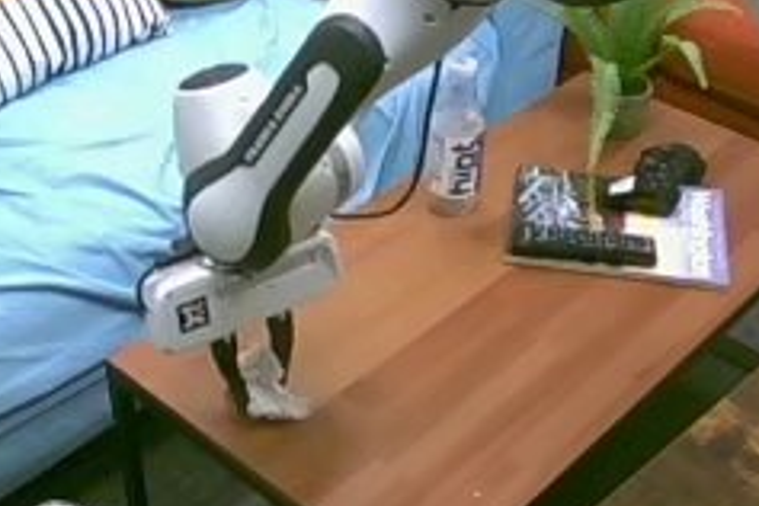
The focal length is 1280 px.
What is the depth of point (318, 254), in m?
1.236
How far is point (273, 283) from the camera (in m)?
1.219
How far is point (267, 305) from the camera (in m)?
1.224
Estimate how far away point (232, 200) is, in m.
1.007
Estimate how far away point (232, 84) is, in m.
1.099
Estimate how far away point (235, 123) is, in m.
1.106
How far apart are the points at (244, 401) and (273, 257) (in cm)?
27.7
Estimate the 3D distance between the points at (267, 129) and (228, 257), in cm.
12.0
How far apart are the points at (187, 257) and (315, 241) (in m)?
0.126
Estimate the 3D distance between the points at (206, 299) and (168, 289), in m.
0.044
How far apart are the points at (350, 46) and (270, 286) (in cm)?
35.9
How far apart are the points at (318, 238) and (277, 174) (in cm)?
24.0
